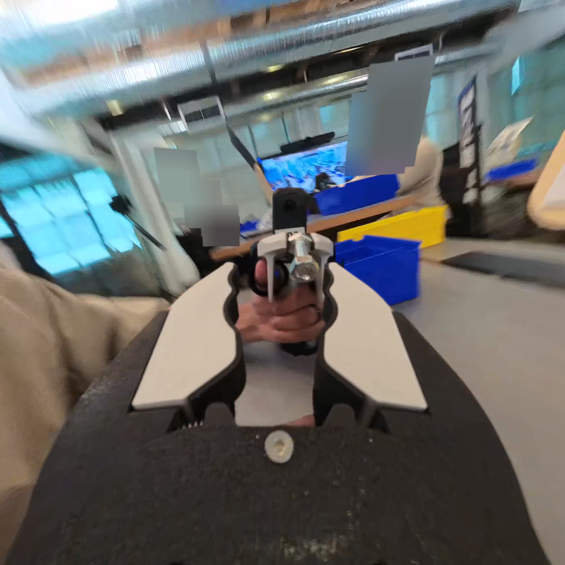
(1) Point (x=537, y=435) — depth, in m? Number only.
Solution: 0.18
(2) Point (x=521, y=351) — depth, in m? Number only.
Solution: 0.25
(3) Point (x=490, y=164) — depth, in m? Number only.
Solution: 2.76
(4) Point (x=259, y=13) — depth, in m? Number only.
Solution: 3.10
